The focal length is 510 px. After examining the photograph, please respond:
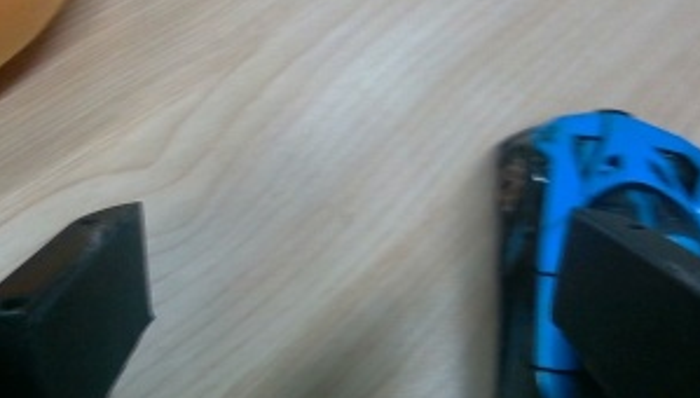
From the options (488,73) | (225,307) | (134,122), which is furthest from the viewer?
(488,73)

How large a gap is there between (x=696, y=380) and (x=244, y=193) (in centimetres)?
12.5

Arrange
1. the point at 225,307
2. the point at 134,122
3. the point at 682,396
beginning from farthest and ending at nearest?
1. the point at 134,122
2. the point at 225,307
3. the point at 682,396

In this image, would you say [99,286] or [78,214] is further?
[78,214]

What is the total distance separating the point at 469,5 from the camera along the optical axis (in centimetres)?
20.6

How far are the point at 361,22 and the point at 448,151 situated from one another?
0.203ft

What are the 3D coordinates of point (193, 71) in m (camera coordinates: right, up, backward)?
(-0.057, 0.046, -0.180)

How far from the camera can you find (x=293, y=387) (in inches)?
5.55

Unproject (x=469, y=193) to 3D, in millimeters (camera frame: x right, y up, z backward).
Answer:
(39, 2, -172)

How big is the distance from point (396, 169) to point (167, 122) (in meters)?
0.080

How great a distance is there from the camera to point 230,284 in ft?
0.494

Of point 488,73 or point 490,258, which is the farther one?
point 488,73

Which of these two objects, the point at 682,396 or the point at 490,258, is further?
the point at 490,258

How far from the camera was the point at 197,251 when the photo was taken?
15.3 centimetres

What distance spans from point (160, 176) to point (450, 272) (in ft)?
0.321

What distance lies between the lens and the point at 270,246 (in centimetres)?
15.7

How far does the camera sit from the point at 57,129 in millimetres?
165

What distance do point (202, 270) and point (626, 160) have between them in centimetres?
13.1

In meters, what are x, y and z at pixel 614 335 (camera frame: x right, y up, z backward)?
(0.042, -0.022, -0.085)

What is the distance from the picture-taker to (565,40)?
20.3 centimetres

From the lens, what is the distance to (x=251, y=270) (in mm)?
153

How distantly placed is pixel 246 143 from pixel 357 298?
63mm

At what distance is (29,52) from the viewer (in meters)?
0.177
